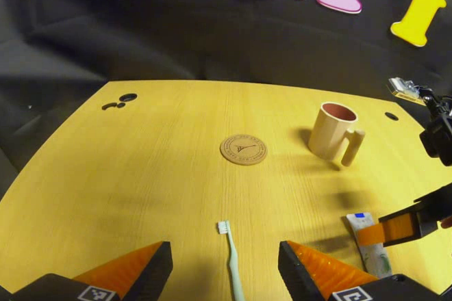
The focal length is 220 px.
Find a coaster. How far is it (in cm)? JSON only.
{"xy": [244, 151], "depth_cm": 41.6}
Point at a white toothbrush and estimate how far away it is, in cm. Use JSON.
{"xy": [223, 223], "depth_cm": 28.3}
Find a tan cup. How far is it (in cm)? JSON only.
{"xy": [342, 120], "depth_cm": 34.7}
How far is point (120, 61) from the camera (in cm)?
58.4
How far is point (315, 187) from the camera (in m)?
0.35
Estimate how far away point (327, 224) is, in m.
0.28
